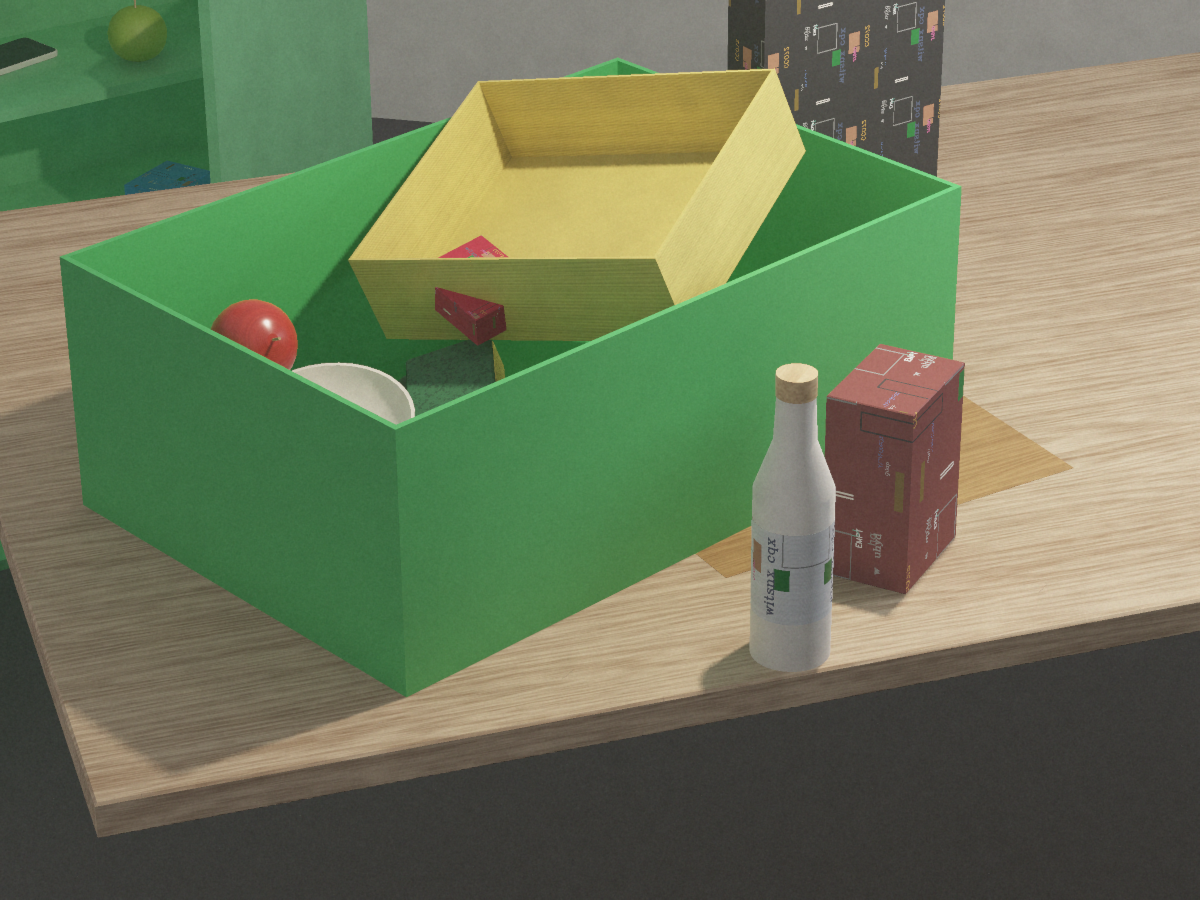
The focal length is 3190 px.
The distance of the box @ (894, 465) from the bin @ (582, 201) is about 41 cm.
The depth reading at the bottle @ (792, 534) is 229 cm.
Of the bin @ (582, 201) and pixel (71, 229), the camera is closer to the bin @ (582, 201).
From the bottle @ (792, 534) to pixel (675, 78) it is 48 cm.
